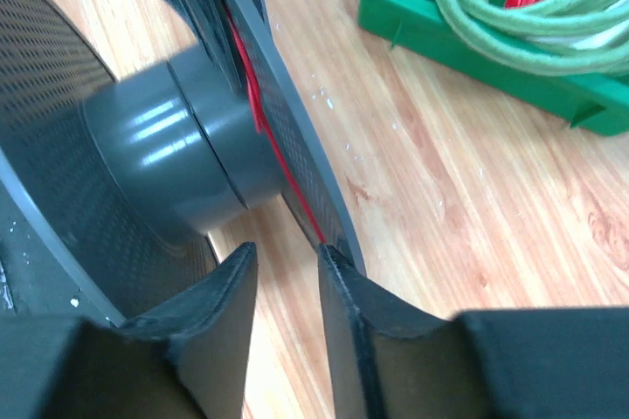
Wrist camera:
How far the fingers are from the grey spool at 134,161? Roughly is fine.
6cm
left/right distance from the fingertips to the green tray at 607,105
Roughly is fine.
right: 21cm
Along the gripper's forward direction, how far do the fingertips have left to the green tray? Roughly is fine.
12cm
